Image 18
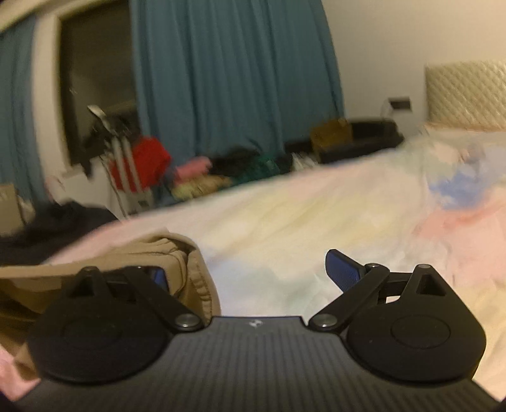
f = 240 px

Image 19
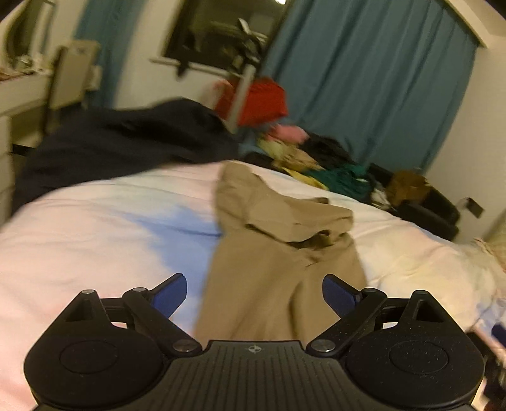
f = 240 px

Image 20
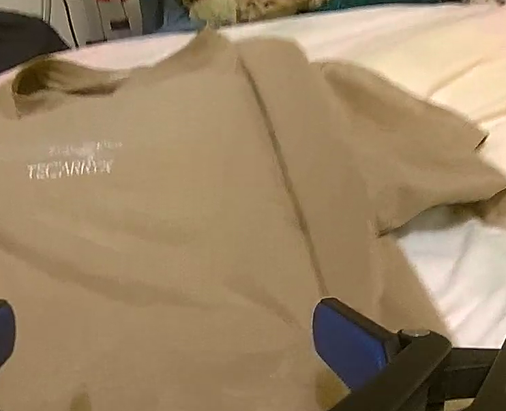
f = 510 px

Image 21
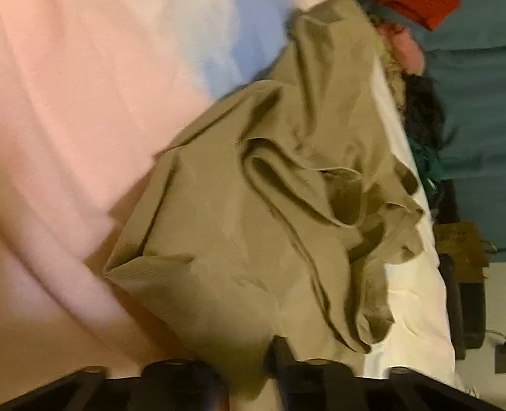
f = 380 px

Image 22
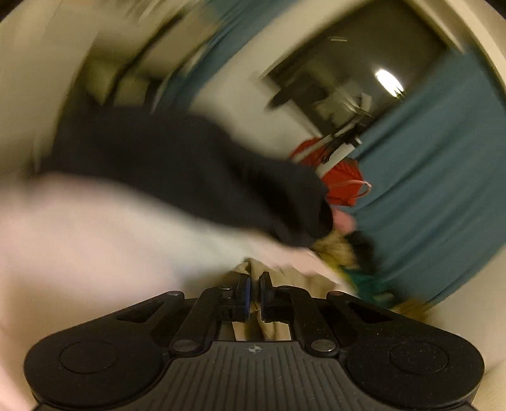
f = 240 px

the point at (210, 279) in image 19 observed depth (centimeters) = 25
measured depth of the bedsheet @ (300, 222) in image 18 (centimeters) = 48
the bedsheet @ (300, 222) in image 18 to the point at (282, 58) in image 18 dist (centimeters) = 163
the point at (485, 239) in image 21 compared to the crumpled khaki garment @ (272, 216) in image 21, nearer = crumpled khaki garment @ (272, 216) in image 21
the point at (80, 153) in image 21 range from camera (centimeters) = 13
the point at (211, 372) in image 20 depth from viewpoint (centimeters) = 20
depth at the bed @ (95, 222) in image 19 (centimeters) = 25
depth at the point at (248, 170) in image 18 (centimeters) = 133
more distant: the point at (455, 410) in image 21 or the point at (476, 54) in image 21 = point at (476, 54) in image 21
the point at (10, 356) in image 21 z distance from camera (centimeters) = 10
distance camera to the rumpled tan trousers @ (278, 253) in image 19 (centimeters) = 30
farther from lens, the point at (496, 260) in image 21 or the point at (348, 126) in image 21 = point at (496, 260) in image 21
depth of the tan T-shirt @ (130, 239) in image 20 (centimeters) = 27
